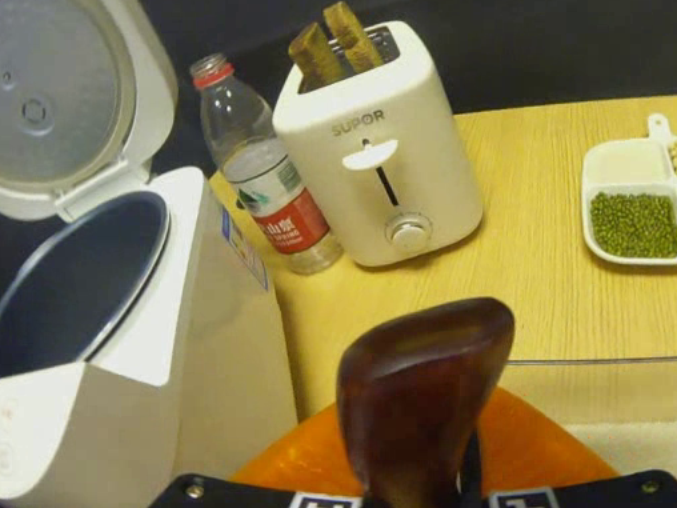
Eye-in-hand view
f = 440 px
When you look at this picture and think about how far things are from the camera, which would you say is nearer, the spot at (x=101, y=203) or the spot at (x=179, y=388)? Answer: The spot at (x=179, y=388) is closest.
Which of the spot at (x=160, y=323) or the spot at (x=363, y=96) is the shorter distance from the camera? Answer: The spot at (x=160, y=323) is nearer the lens.
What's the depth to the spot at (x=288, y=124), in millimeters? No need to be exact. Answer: Its depth is about 268mm.
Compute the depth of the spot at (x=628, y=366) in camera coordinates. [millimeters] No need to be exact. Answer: Roughly 201mm.
